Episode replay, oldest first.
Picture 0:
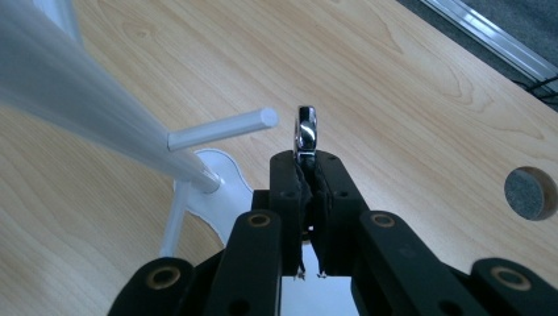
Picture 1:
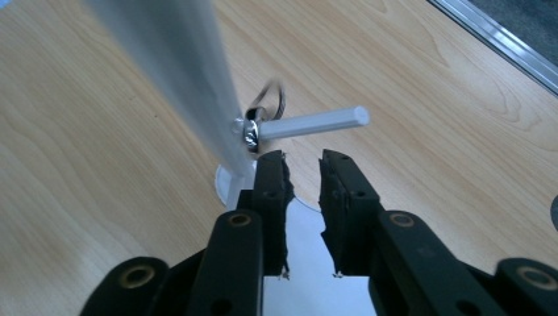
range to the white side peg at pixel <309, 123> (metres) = 0.106
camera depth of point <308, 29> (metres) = 0.295
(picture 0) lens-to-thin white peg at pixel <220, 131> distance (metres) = 0.106
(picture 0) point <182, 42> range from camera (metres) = 0.286
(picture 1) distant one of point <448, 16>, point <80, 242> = point <448, 16>
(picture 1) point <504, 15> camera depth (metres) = 0.302
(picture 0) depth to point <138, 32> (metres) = 0.287
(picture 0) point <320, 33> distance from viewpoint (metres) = 0.290
